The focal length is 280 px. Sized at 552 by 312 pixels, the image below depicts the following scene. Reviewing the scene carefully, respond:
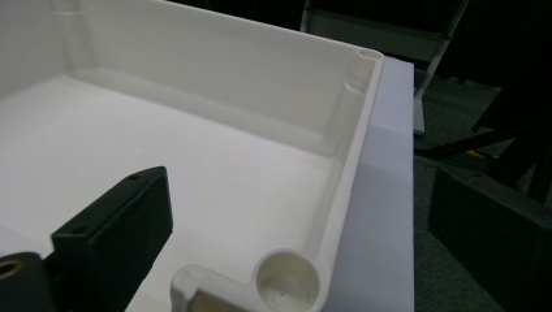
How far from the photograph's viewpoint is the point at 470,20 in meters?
1.720

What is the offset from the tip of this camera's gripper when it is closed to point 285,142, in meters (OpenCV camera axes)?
(0.000, -0.018, 0.127)

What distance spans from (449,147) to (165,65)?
1.351m

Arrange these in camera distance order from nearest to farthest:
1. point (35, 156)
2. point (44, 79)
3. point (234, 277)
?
1. point (234, 277)
2. point (35, 156)
3. point (44, 79)

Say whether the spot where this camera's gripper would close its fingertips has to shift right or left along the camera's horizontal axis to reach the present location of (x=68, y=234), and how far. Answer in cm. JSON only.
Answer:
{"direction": "left", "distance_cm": 5.0}

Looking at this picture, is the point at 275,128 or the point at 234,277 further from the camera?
the point at 275,128

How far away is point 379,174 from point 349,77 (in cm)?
7.9

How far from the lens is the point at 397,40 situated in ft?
5.607

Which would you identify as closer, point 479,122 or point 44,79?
point 44,79

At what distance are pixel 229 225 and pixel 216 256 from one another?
2.1cm

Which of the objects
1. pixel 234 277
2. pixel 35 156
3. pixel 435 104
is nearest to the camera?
pixel 234 277

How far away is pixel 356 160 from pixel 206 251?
10.1 cm

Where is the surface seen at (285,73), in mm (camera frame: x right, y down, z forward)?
(8, -67, 231)

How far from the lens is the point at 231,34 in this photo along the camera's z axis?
0.230 meters

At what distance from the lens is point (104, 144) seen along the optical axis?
0.709ft

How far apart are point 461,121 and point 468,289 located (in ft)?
3.519

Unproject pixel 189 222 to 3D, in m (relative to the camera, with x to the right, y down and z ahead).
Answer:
(-0.052, 0.041, 0.172)

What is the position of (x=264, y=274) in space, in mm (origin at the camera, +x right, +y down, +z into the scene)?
(-3, 32, 75)

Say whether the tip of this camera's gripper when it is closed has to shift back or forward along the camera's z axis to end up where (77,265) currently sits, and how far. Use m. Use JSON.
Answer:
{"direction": "back", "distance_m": 0.056}

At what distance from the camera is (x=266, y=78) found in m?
0.240

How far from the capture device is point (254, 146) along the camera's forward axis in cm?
23.2

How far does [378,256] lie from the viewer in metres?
0.169

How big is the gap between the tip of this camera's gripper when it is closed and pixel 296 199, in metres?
0.086

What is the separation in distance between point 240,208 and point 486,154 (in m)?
1.581

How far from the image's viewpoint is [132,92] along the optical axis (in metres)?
0.272

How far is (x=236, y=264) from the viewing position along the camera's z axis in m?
0.156
